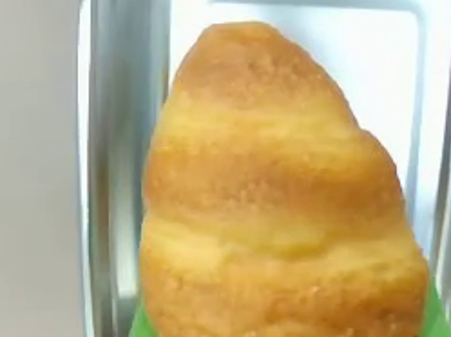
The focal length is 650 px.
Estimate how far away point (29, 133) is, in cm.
23.0
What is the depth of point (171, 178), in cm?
11.5
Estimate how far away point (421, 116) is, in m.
0.225
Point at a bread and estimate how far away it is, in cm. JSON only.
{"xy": [281, 263], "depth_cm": 10.8}
